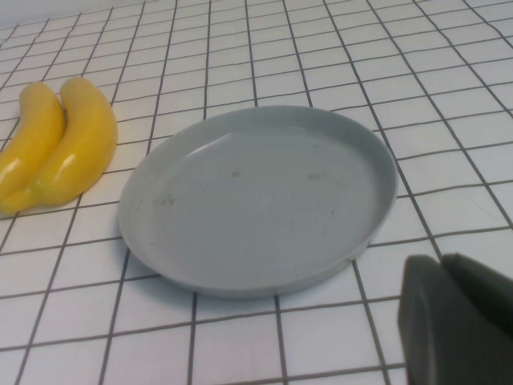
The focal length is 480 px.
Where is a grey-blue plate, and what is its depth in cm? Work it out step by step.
Location: (256, 201)
Edges: (118, 215), (396, 188)
Size in the image = sqrt((396 - 118)^2 + (215 - 188)^2) = 279 px
True size: about 19.1 cm
Distance = focal length * true size / size in the image = 480 * 19.1 / 279 = 32.9 cm
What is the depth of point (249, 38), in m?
0.576
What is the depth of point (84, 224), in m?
0.369
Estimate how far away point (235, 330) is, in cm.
27.5
